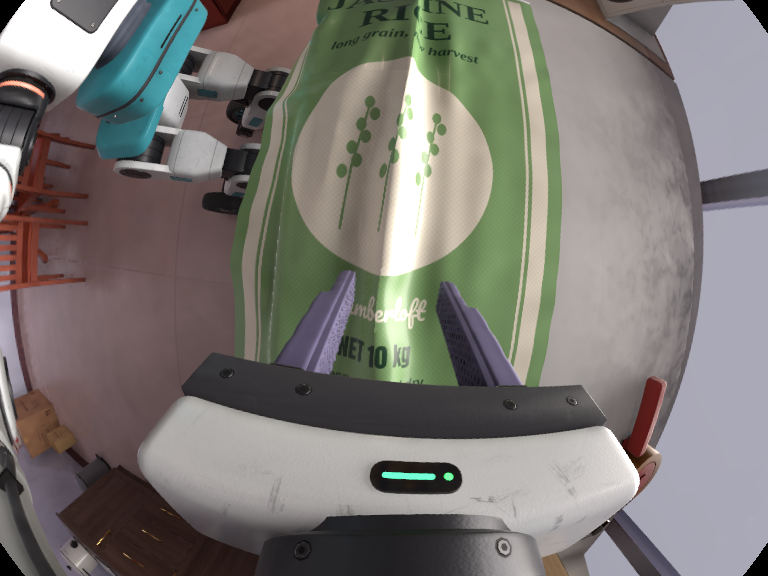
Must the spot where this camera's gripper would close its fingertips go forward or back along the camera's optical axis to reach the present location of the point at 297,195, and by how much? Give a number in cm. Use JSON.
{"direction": "forward", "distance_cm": 4.0}

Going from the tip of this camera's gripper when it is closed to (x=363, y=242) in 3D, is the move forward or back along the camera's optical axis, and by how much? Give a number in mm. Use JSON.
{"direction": "forward", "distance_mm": 40}

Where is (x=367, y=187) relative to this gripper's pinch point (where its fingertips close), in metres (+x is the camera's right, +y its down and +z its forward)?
(-0.025, -0.094, 0.035)

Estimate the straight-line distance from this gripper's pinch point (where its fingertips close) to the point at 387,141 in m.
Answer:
0.136

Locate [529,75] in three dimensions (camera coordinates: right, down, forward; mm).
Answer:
(179, -261, 237)

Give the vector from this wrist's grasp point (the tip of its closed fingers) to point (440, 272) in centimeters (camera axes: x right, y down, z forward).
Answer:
(4.3, -1.7, 4.8)

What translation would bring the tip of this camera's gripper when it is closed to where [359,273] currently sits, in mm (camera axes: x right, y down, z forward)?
(-32, -16, 45)

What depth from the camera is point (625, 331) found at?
267 mm

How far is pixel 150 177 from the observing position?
0.507 metres

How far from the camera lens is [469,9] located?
0.227m

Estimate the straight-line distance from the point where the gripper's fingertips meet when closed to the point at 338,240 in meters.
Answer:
0.080

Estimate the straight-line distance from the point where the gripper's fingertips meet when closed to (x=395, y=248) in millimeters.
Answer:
44

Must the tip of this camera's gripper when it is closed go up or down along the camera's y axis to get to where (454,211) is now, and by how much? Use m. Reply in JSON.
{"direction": "up", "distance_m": 0.075}

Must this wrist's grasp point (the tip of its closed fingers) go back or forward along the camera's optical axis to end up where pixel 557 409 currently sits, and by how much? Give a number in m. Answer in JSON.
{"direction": "back", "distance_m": 0.141}

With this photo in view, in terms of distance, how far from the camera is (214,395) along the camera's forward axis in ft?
0.197

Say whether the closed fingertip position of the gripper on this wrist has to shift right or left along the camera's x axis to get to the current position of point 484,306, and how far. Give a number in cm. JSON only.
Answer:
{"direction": "right", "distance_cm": 8.9}

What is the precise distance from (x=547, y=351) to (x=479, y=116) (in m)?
0.267

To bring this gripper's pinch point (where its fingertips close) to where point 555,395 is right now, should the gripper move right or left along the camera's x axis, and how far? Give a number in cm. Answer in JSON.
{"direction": "right", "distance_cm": 4.6}

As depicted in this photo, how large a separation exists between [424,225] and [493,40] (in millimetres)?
275

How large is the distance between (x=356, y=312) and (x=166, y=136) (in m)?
0.697
